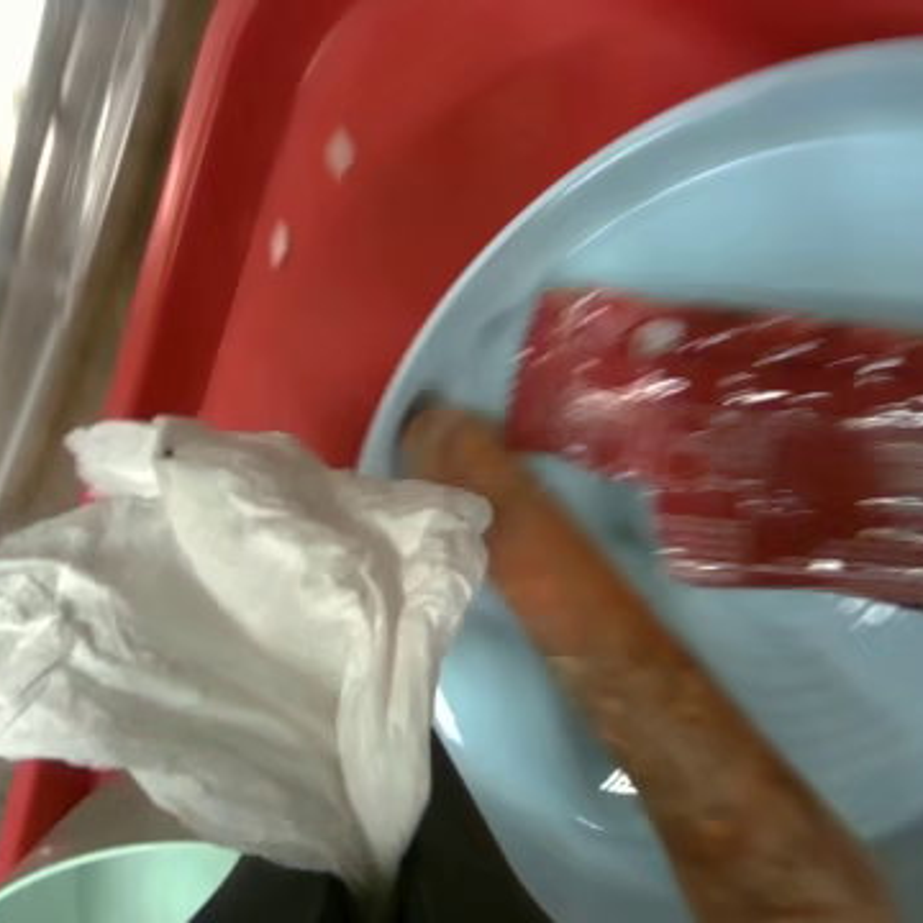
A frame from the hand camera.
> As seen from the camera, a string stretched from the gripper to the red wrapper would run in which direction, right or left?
Right
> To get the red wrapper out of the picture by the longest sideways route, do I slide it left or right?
Left
